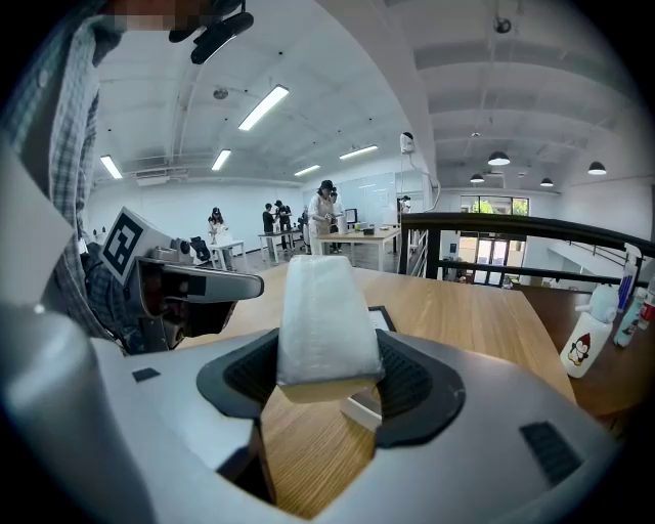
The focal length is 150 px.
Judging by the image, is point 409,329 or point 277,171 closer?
point 409,329

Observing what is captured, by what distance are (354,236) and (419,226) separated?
1.208m

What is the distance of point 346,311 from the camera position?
0.092m

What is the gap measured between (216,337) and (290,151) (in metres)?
6.058

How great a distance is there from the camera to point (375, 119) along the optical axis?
3106mm

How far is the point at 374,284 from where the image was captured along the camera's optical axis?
0.595 meters

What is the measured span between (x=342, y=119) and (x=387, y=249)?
3.688m

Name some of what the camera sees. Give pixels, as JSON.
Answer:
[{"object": "small white bottle", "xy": [582, 351]}]

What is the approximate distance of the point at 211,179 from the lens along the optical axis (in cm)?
411.7

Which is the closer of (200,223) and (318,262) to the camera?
(318,262)

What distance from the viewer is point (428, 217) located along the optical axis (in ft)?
2.082

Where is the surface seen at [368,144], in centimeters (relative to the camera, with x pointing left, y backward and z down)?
(-133.7, -441.0, -384.0)

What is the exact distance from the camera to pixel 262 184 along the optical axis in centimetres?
535.7

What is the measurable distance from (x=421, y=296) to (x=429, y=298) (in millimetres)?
28

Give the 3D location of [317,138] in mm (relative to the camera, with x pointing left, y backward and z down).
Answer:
(348, -4097, -3758)

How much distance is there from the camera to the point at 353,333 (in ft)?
0.269

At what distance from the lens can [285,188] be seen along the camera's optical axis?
601.7 centimetres

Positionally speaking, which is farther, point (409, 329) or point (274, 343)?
point (409, 329)
